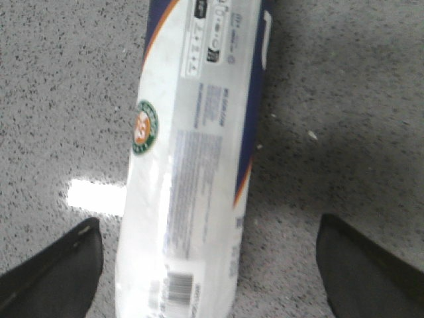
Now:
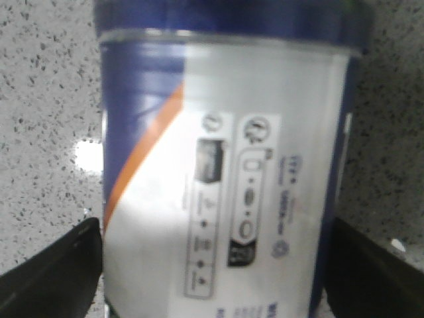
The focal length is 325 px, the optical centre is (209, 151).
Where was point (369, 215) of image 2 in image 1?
[296, 113]
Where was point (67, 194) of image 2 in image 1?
[106, 96]
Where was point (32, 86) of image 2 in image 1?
[94, 26]
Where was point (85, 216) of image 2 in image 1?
[115, 111]
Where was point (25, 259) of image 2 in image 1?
[68, 142]
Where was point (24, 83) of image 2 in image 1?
[90, 24]
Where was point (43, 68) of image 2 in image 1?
[103, 16]
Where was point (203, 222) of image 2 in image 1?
[195, 38]
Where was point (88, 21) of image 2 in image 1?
out of view
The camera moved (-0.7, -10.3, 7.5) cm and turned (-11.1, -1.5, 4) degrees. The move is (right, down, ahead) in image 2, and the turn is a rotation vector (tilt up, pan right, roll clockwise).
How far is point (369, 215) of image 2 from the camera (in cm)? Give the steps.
Match in image 1: (296, 113)
Lens distortion: small
With the camera's turn undone = (296, 113) rotated by (11.1, 1.5, -4) degrees = (304, 40)
Disparity in y = 40 − 215 = -175 px
Pixels from centre = 40 − 151 = -111 px
Depth = (focal length × move down − pixels from centre × move ahead) ÷ disparity = (325 × (-10.3) − (-111) × 7.5) ÷ (-175) = (-3347.5 − (-832.5)) ÷ (-175) = -2515 ÷ (-175) = 14.4 cm
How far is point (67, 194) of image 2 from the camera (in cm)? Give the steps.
Match in image 1: (106, 96)
Lens distortion: small
With the camera's turn undone = (106, 96) rotated by (11.1, 1.5, -4) degrees = (104, 37)
Disparity in y = 37 − 194 = -157 px
Pixels from centre = 37 − 151 = -114 px
Depth = (focal length × move down − pixels from centre × move ahead) ÷ disparity = (325 × (-10.3) − (-114) × 7.5) ÷ (-157) = (-3347.5 − (-855)) ÷ (-157) = -2492.5 ÷ (-157) = 15.9 cm
